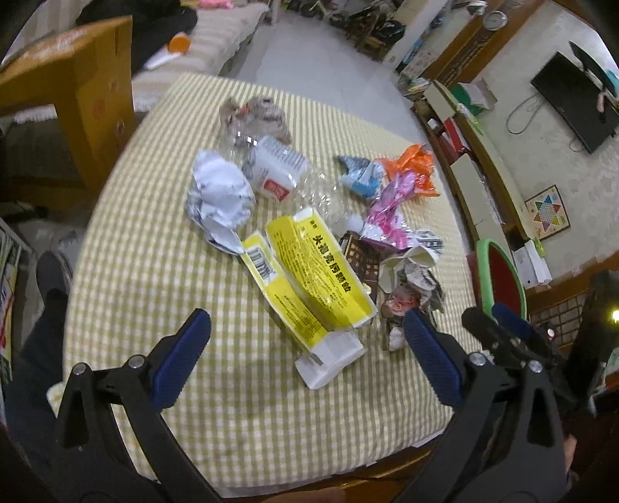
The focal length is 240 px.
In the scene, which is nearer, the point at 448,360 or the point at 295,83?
the point at 448,360

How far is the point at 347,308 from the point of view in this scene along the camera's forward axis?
0.183 metres

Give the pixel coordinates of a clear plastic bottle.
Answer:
(278, 174)

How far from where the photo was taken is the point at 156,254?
0.180 m

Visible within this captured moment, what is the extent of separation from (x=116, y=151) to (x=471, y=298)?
0.580m

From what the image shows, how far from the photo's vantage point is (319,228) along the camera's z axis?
210 mm

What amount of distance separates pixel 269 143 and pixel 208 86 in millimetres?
229

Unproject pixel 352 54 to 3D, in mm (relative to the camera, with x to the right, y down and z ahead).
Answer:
(511, -2177, 2074)

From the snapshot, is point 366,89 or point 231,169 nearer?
point 231,169

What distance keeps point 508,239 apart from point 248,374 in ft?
4.656

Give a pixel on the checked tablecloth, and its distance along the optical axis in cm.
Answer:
[162, 271], 17.7 cm

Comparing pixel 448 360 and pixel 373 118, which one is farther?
pixel 373 118

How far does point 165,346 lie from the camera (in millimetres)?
73

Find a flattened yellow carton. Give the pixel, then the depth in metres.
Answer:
(313, 279), 0.188 metres

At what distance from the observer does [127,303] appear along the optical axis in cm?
15.2

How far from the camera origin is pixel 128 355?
134 millimetres

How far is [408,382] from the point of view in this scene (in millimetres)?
220

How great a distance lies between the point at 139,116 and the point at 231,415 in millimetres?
461

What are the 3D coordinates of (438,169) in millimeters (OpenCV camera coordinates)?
(927, -520, 1450)

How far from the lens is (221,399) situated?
0.152 meters
